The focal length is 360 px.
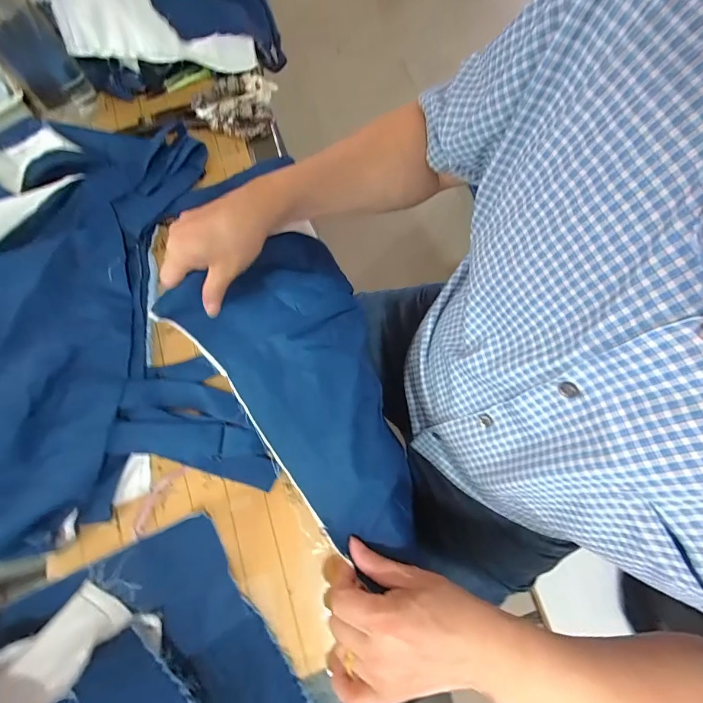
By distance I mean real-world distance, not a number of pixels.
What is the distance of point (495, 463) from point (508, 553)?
23.0cm

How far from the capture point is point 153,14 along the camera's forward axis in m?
0.382

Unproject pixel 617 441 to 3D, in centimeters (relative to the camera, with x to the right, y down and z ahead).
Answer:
(15.0, 5.1, 20.2)

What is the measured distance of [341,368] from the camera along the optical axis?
0.354m

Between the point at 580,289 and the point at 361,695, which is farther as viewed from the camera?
the point at 361,695

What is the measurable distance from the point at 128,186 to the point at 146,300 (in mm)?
124

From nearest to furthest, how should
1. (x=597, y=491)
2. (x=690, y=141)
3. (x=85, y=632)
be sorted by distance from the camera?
(x=690, y=141) < (x=597, y=491) < (x=85, y=632)

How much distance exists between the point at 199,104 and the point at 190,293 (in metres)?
0.245

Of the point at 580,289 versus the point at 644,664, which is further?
the point at 644,664

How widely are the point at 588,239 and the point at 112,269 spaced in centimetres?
40.1

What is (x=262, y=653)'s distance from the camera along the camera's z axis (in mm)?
289

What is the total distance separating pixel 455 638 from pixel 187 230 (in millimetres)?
378

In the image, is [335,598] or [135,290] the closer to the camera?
[335,598]

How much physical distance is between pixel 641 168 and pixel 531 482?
20.4 centimetres

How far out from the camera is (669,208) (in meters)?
0.165

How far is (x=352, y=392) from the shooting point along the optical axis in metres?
0.352

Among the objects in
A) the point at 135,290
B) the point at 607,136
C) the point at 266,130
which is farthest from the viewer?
the point at 266,130

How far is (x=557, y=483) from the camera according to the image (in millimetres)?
244

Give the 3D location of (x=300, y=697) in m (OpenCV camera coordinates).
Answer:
(-0.040, 0.272, 0.281)

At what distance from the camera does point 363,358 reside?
1.251 feet

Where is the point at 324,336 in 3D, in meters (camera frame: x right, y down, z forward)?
(-0.027, -0.015, 0.360)

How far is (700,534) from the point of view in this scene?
0.185 metres

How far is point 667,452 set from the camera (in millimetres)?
181
